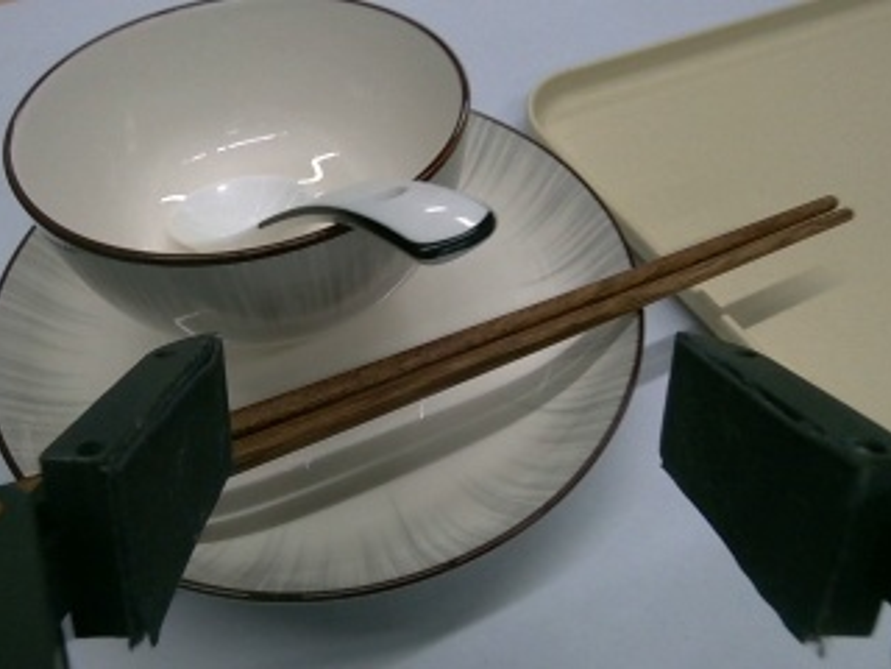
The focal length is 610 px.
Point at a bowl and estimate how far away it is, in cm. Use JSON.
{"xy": [307, 90], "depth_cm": 19.5}
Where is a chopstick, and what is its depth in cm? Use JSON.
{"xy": [313, 411], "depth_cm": 12.8}
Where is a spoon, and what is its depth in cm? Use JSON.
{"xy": [427, 216], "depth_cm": 10.1}
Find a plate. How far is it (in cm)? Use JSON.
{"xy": [374, 508], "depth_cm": 15.5}
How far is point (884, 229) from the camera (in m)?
0.217
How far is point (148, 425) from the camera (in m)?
0.069
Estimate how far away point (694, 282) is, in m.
0.165
